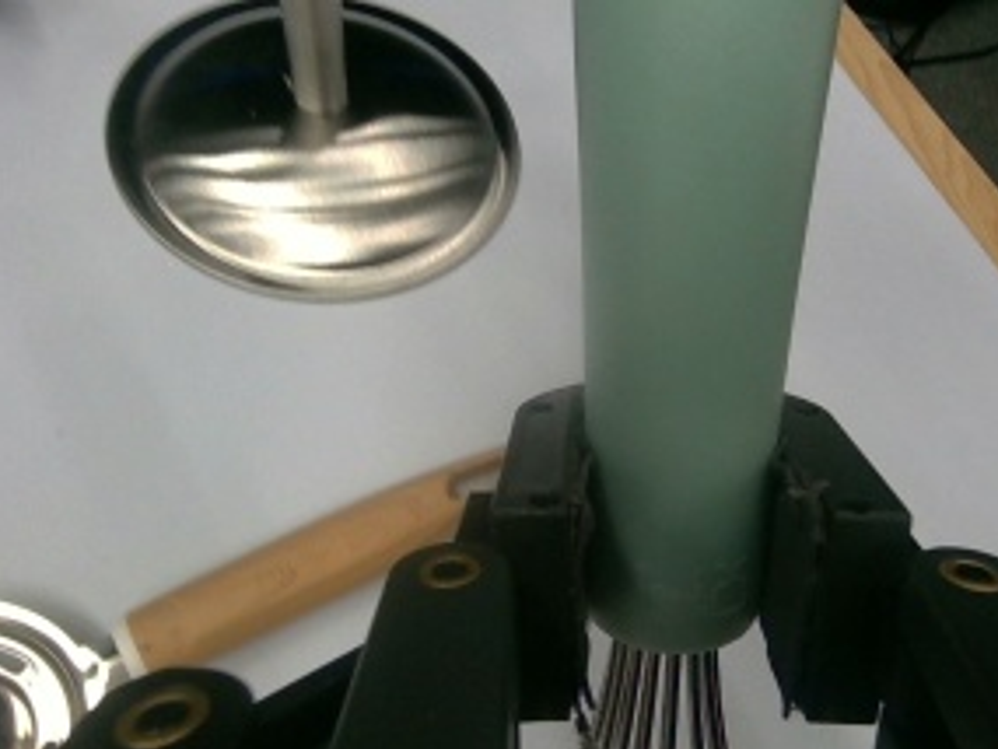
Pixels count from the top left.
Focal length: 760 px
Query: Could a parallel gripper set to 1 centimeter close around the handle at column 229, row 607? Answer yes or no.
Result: no
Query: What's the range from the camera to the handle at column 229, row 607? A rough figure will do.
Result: around 20 centimeters
